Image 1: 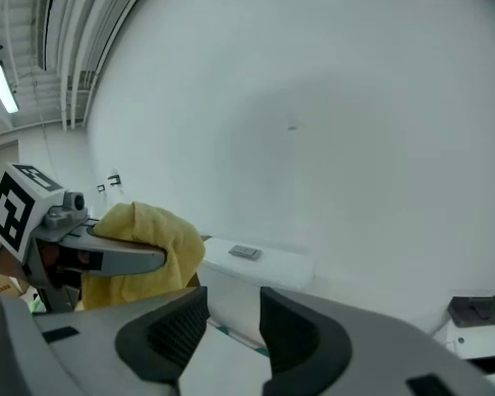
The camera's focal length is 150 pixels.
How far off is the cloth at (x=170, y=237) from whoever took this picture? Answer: 151 mm
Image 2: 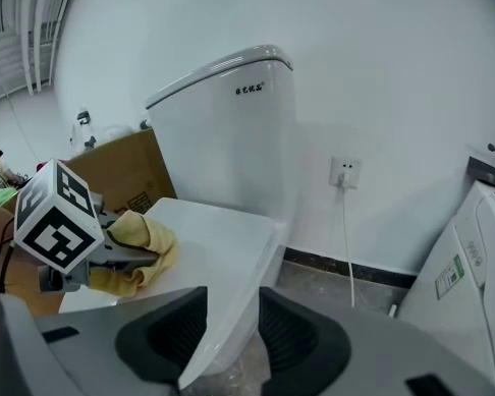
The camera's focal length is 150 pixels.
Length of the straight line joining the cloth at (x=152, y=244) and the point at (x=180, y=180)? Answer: 258 mm
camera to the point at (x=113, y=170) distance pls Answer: 368 mm
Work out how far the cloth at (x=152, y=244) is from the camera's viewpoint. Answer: 199 mm
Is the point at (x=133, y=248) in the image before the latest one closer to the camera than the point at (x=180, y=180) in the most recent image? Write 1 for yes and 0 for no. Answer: 1
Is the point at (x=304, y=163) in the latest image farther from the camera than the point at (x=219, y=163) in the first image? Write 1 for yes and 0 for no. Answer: 0
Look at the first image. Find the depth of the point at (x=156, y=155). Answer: 812 mm
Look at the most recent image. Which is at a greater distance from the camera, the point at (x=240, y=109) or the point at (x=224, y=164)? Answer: the point at (x=224, y=164)
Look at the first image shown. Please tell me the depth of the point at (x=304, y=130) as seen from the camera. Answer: 401 mm
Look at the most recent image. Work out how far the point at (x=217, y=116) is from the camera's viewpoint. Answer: 271 mm
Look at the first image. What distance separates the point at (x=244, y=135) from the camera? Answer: 498 mm
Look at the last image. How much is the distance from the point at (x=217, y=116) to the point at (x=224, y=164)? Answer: 97 mm
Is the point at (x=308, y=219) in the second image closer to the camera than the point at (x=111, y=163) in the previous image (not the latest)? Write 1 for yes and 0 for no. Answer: 1
